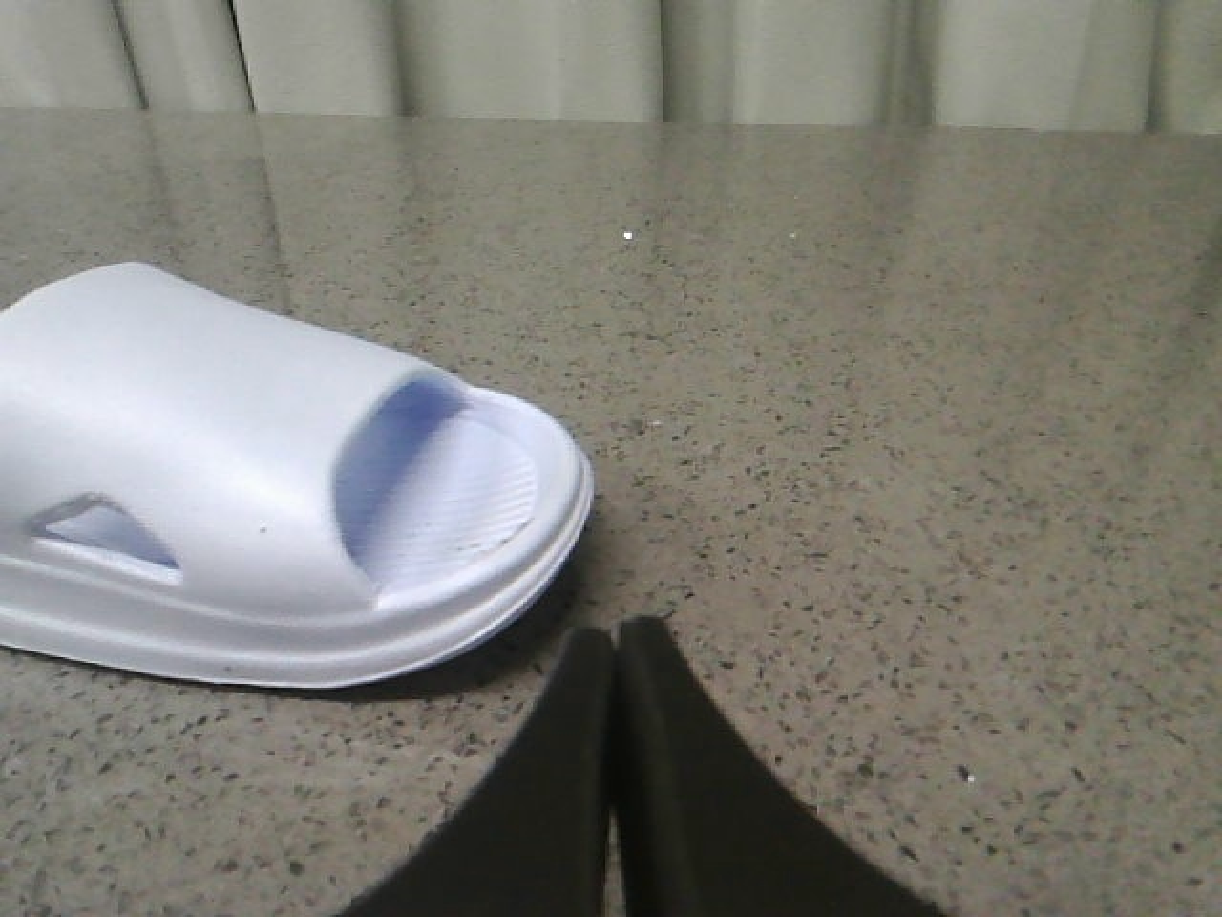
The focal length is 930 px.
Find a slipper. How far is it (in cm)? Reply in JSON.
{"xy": [270, 497], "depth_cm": 17.7}
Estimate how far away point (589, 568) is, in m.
0.223
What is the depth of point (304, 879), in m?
0.155
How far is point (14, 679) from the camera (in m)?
0.194
